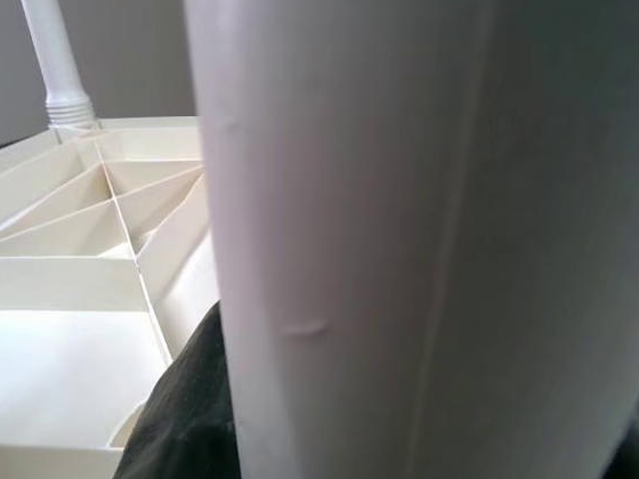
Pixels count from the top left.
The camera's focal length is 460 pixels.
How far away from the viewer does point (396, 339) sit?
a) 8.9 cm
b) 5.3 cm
b

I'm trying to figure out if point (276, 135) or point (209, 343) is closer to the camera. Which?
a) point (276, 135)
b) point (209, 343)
a

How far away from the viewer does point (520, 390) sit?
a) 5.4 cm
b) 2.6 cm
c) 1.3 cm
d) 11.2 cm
a

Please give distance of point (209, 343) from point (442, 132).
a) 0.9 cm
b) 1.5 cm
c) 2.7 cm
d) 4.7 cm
d

